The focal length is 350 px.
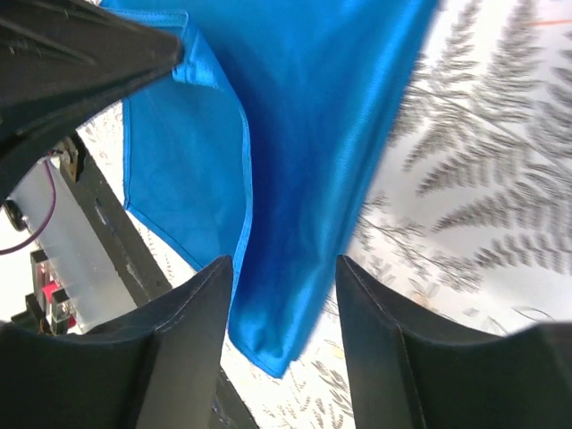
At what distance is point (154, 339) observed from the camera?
6.4 cm

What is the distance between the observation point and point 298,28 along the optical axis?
17.0 centimetres

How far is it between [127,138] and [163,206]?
0.231ft

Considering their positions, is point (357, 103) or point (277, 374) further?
point (277, 374)

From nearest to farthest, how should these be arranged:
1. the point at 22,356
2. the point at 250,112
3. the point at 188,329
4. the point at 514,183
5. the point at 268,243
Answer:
the point at 22,356, the point at 188,329, the point at 514,183, the point at 250,112, the point at 268,243

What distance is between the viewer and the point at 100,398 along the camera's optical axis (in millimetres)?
50

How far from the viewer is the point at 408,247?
6.75 inches

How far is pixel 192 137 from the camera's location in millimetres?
256

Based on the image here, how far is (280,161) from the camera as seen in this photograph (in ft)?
0.664

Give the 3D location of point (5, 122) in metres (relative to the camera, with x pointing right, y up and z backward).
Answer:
(-0.108, 0.037, -0.134)

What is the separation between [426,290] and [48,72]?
193mm

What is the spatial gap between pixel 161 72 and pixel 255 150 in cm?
7.2

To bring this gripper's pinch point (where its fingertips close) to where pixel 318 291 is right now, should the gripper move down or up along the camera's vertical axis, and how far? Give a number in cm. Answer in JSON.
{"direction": "down", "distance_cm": 2.4}

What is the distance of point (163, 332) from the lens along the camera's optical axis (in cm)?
7.0

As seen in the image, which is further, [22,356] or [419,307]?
[419,307]

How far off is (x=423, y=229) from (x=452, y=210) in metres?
0.017

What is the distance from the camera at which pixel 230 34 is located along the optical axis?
0.653ft

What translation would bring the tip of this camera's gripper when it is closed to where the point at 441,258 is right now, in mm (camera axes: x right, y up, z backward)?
(73, 0, -13)

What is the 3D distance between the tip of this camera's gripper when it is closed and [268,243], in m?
0.079

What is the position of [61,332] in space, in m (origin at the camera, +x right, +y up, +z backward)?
(-0.605, -0.306, -0.934)

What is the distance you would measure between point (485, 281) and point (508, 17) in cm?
10.2

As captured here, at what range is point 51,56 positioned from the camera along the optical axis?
14.3 cm

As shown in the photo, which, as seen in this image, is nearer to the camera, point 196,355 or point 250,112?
point 196,355

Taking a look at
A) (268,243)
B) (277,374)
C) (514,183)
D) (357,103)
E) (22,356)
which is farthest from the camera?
(277,374)

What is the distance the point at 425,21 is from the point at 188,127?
17.6cm

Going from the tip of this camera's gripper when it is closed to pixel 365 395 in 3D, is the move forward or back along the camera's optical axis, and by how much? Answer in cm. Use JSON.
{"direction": "back", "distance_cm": 6.0}

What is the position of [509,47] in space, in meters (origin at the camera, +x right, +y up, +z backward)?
(0.078, 0.059, -0.121)
